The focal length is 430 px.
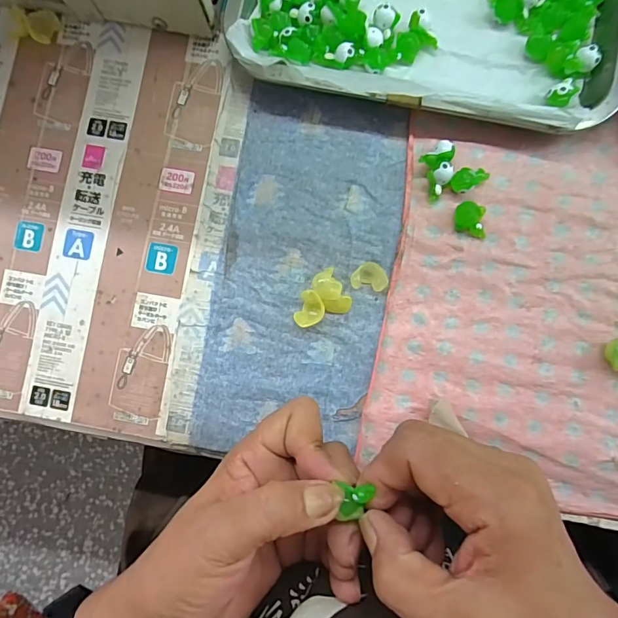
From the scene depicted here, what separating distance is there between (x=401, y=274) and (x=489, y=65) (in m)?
0.155

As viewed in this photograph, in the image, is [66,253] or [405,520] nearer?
[405,520]

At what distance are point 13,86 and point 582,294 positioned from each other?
42.7cm

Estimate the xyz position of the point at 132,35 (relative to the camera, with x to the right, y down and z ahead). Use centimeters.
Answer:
(-12.8, -19.9, 31.5)

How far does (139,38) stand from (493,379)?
1.136ft

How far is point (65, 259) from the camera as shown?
0.303 metres

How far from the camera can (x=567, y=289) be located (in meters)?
0.287

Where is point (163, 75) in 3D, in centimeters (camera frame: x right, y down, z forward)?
(-10.4, -16.8, 31.1)

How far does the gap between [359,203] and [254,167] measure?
0.252 ft

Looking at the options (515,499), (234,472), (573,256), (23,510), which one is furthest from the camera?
(23,510)

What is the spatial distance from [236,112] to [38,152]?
146mm

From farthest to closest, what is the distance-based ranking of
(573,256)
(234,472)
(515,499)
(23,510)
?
1. (23,510)
2. (573,256)
3. (234,472)
4. (515,499)

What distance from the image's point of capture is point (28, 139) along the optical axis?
12.25 inches

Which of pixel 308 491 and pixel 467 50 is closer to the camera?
pixel 308 491

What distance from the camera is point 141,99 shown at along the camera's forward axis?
12.20 inches

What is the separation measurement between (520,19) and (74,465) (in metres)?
1.193

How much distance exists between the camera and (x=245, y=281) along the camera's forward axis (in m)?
0.293

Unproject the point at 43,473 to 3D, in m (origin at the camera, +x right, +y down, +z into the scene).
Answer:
(-0.649, 0.402, 1.057)

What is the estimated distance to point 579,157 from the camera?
11.53 inches

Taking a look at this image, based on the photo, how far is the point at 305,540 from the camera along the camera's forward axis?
254mm

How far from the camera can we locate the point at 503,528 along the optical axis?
168mm

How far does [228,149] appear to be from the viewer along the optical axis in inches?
11.96

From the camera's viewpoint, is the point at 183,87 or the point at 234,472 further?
the point at 183,87
